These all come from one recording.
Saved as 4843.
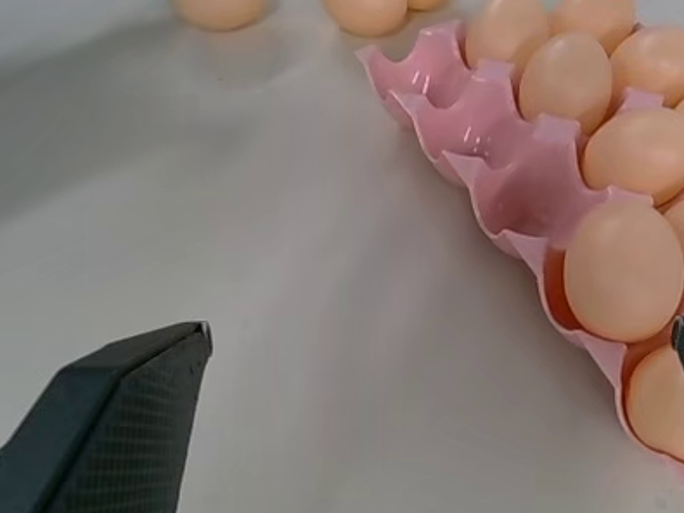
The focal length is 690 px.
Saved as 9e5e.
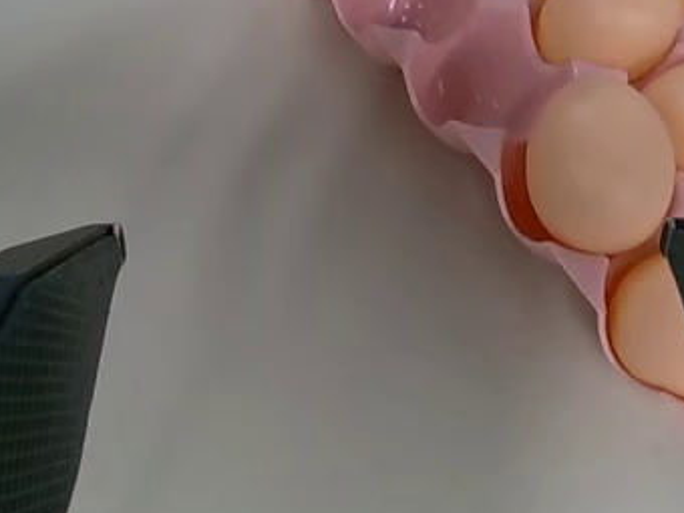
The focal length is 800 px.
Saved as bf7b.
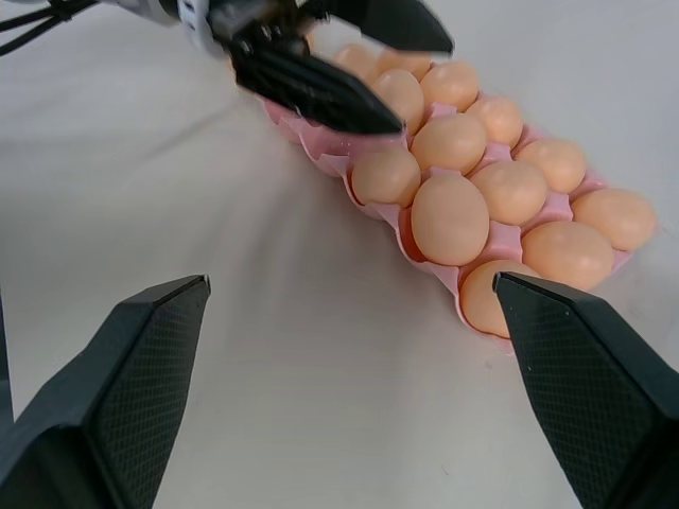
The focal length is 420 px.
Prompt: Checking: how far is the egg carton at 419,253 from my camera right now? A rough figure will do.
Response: 0.22 m

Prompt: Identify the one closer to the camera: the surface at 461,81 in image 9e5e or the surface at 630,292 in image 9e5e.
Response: The surface at 630,292 in image 9e5e

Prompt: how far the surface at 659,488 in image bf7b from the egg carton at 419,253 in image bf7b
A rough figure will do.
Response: 0.17 m

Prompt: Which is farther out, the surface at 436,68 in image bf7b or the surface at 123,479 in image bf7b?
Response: The surface at 436,68 in image bf7b

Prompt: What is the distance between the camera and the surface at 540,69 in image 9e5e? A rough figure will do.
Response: 0.25 m

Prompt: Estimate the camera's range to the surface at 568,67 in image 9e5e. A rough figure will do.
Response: 0.24 m

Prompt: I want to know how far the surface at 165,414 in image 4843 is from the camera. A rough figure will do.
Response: 0.09 m

